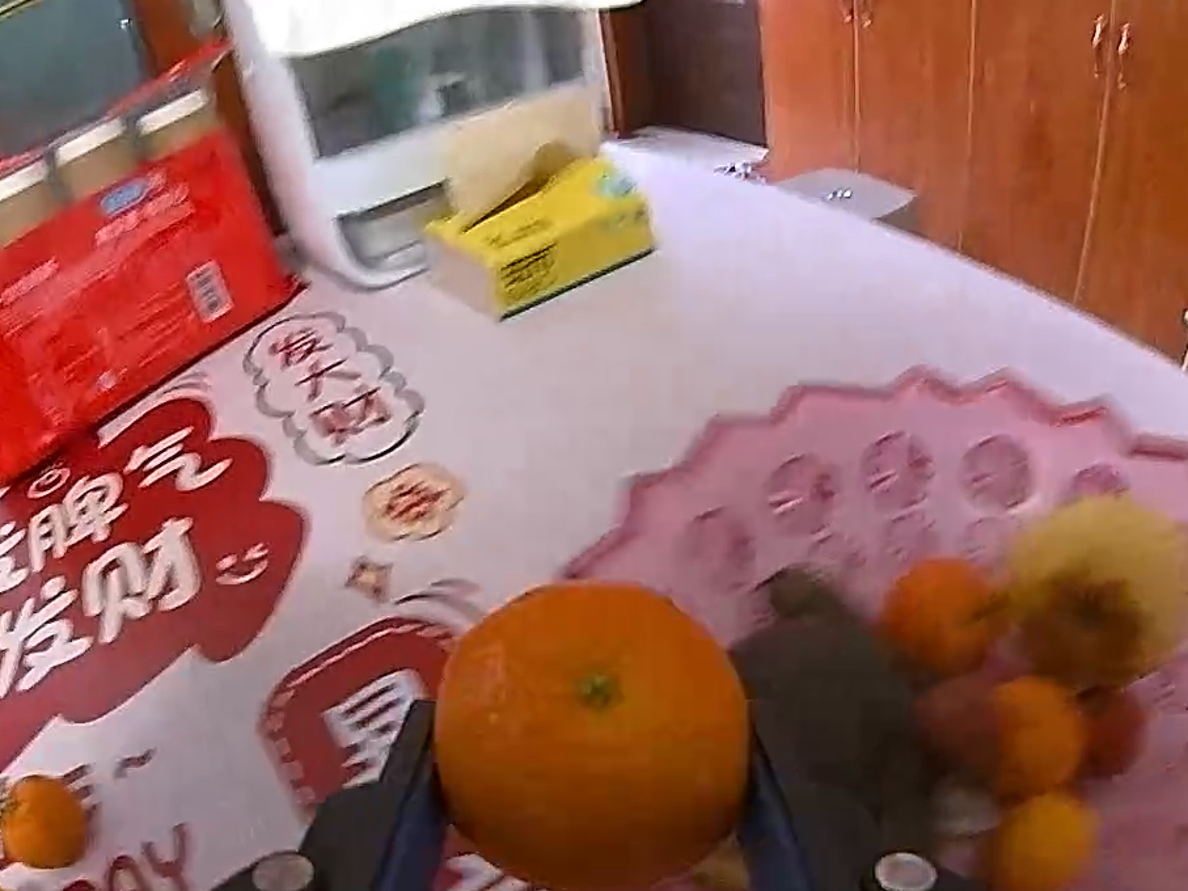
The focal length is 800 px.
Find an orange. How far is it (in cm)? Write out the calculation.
Position in the image: (591, 718)
Edge pixels: (434, 738), (748, 738)
Size in the image = 748 - 434 = 314 px
True size ≈ 4.0 cm
Depth = focal length × true size / size in the image = 800 × 4.0 / 314 = 10.2 cm
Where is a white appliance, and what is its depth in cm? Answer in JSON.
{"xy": [409, 32], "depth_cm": 48.3}
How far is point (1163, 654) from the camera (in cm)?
20.3
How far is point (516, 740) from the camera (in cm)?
9.4
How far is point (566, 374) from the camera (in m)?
0.457
